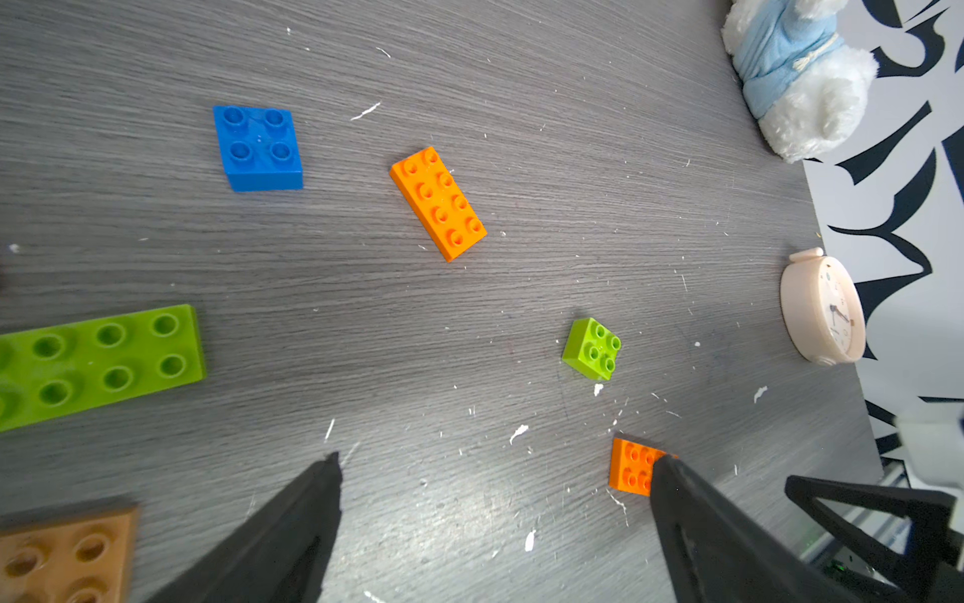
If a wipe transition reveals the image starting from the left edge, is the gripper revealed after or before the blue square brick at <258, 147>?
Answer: After
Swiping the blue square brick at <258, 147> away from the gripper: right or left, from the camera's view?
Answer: Left
